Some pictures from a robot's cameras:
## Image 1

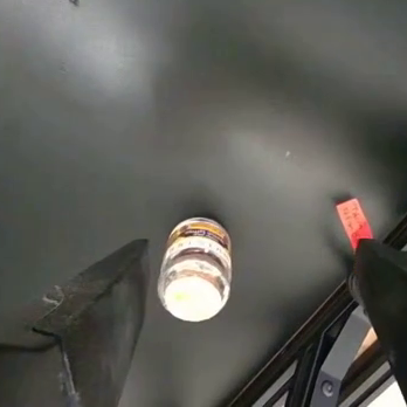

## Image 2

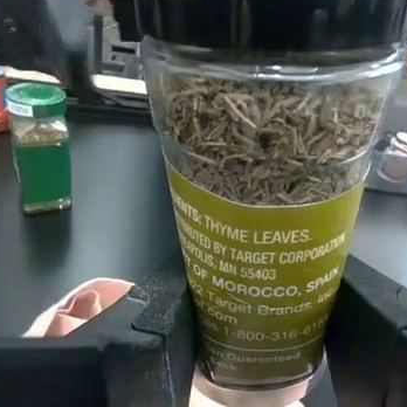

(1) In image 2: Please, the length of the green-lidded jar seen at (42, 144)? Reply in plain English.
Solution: About 113 millimetres, I think.
